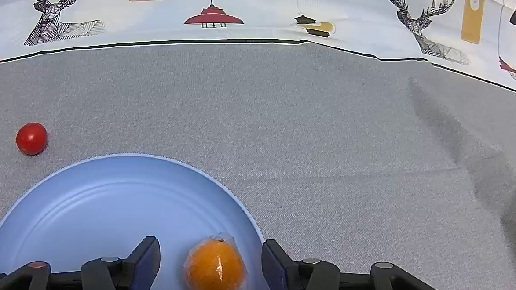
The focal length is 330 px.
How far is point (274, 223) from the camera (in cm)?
24.8
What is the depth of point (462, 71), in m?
0.41
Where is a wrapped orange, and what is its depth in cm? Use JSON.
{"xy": [214, 268], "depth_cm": 19.0}
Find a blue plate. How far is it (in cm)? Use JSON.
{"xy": [108, 199], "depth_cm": 24.6}
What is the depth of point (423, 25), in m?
0.47
